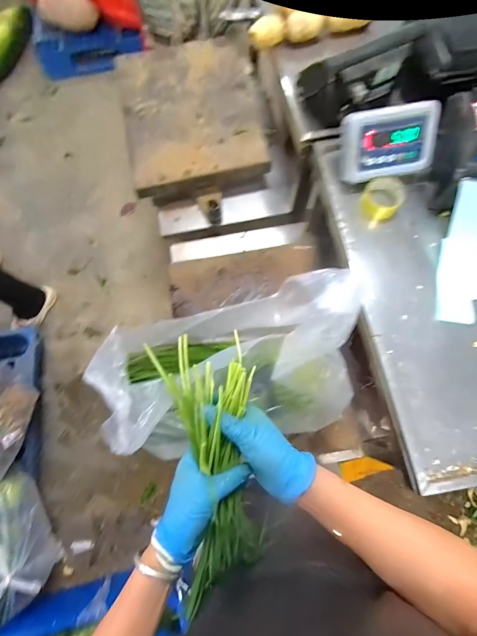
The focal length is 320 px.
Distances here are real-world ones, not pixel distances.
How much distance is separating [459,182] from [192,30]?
163.6cm

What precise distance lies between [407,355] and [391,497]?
931mm

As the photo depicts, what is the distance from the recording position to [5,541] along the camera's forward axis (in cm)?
107.3

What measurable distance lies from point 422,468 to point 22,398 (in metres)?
1.262

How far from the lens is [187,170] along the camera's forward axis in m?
1.045

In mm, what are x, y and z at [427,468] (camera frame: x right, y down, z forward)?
(354, 282, 600)

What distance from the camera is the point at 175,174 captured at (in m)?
1.055

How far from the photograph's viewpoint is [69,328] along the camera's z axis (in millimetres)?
1499

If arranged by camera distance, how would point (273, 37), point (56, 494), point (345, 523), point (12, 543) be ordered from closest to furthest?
point (345, 523), point (273, 37), point (12, 543), point (56, 494)

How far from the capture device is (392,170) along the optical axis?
73.5cm

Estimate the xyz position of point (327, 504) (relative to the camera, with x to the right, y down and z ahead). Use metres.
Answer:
(0.096, 0.201, 0.344)

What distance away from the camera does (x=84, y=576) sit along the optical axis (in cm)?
121.4

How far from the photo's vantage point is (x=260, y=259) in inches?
38.20

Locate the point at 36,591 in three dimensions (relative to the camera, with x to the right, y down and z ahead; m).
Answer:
(-0.680, 0.919, 1.074)

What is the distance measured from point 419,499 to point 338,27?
5.396 feet

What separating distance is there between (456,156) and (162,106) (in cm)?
94.4

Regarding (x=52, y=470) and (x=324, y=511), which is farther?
(x=52, y=470)

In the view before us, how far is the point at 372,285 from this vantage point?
0.717 m

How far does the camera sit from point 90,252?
156.9cm

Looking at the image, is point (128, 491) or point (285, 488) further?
point (128, 491)

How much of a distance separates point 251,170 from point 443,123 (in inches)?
21.43

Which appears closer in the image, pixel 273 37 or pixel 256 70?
pixel 273 37

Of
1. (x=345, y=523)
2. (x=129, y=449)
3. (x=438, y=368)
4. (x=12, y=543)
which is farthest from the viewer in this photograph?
(x=12, y=543)
